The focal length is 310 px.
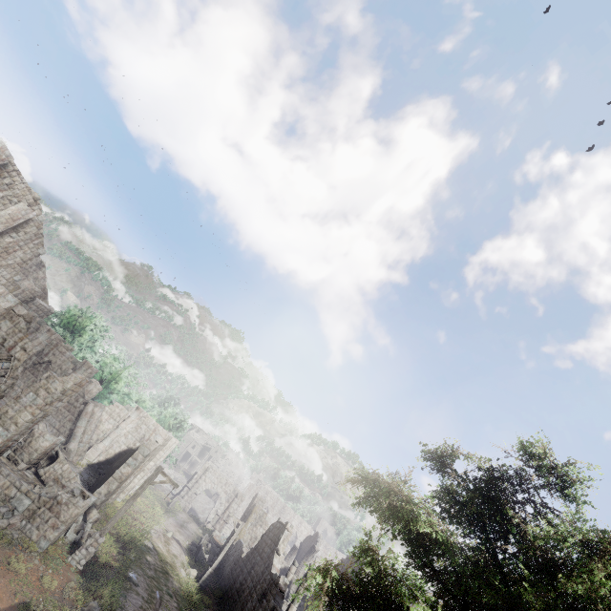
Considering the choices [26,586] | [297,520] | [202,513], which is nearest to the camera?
[26,586]

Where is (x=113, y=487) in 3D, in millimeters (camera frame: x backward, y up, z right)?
(-19688, -11720, -12397)

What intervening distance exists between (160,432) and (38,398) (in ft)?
35.2

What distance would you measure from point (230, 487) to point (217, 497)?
31.1 metres

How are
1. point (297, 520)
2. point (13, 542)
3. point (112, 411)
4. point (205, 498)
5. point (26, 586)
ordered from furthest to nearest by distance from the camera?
1. point (297, 520)
2. point (205, 498)
3. point (112, 411)
4. point (13, 542)
5. point (26, 586)

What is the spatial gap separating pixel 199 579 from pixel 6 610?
1760 centimetres

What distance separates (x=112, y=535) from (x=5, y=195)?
24.4 meters

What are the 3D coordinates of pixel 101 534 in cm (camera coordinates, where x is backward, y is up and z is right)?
(-1446, -1082, -965)

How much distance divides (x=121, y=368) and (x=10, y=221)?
18805mm

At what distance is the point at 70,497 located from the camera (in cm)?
1373

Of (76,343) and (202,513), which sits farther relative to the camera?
(202,513)

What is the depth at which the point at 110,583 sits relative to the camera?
530 inches

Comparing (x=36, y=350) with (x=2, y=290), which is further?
(x=36, y=350)

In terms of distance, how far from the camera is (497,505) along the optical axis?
10.0 meters

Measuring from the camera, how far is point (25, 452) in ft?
57.4

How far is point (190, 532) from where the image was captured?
33.1 metres

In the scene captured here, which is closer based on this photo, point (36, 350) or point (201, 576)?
point (201, 576)

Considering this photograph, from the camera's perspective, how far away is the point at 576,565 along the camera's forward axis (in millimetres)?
7613

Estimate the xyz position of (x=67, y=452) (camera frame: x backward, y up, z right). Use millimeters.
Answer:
(-24906, -11947, -19419)

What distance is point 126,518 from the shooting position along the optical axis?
23.1m

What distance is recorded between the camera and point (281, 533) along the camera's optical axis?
75.6 ft

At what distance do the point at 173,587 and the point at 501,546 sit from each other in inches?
784

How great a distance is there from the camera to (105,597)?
518 inches
